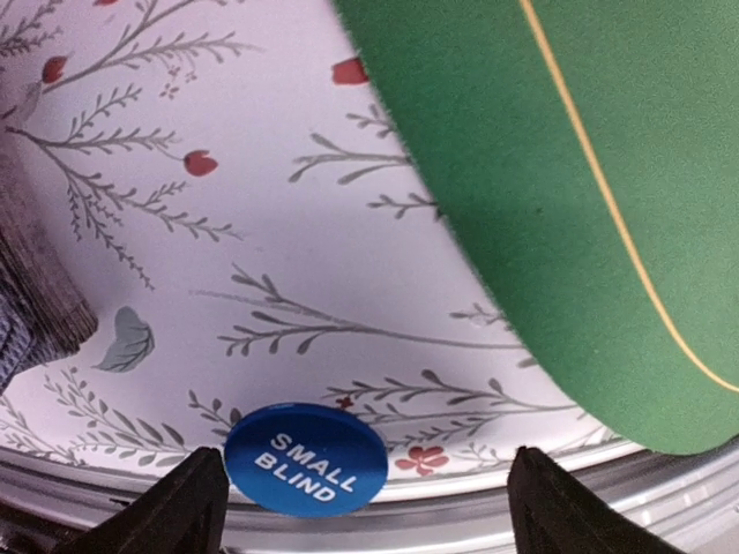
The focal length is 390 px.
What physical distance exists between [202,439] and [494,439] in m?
0.09

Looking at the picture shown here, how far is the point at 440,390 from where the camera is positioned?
0.10m

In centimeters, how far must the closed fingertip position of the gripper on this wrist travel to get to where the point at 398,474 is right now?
2.1

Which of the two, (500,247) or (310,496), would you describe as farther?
(310,496)

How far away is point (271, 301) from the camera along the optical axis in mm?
87

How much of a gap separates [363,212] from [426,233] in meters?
0.01

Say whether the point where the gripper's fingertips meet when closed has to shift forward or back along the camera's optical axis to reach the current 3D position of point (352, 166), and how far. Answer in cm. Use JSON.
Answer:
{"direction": "back", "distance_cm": 1.7}

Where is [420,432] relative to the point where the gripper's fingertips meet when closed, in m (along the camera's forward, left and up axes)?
(0.009, -0.015, 0.007)

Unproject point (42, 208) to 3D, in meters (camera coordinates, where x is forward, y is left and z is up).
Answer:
(0.076, 0.082, 0.016)

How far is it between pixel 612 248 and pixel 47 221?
0.14 m

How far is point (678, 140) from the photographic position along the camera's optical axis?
2.81 inches

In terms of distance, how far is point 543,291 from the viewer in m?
0.09

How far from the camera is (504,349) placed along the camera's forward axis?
0.09 metres

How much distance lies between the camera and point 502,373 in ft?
0.32

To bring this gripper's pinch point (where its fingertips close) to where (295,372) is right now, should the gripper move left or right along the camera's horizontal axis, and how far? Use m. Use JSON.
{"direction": "left", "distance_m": 0.018}

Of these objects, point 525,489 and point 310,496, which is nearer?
point 525,489

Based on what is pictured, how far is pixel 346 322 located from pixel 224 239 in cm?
3.3

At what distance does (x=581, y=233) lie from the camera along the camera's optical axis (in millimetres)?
80

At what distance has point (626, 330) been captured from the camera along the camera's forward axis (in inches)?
3.55

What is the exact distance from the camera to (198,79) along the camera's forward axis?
68mm

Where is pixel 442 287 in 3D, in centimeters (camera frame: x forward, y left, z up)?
(8.7, -1.7, -0.4)

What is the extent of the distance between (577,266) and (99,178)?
0.368ft

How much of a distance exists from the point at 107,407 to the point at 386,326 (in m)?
0.09

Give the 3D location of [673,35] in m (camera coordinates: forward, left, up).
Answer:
(0.062, -0.073, 0.056)
